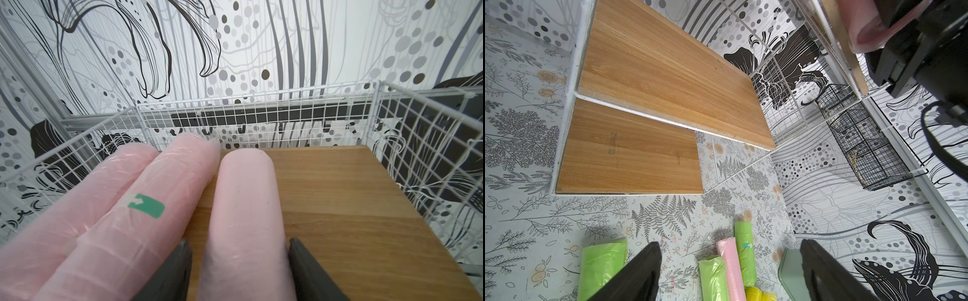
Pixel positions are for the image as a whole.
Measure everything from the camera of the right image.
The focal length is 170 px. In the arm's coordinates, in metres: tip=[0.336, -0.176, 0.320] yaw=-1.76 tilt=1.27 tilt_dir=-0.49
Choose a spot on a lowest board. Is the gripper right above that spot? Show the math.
Lowest board: at (628, 156)
Going straight down, the gripper lands at: (598, 281)
Offset right in the picture ~ -0.032 m, after correcting for the viewing angle (in raw pixels, the point is right of the landing spot)
Offset up in the picture ~ 0.208 m
Picture right, in the arm's axes = (cos(yaw), sin(yaw)) = (cos(-1.76), sin(-1.76)) = (-0.188, -0.982)
Picture up, in the arm's axes = (-sin(yaw), cos(yaw)) = (0.982, -0.188)
Move = offset right * picture right + offset up * picture up = -0.032 * (-0.188, -0.982) + 0.208 * (0.982, -0.188) = (0.210, -0.008) m
Target = tip + move = (0.336, -0.176) + (0.210, -0.008) = (0.546, -0.184) m
Length of the move = sqrt(0.210**2 + (-0.008)**2) = 0.210 m
Lined up (within 0.02 m)? 0.210 >= 0.02, so no
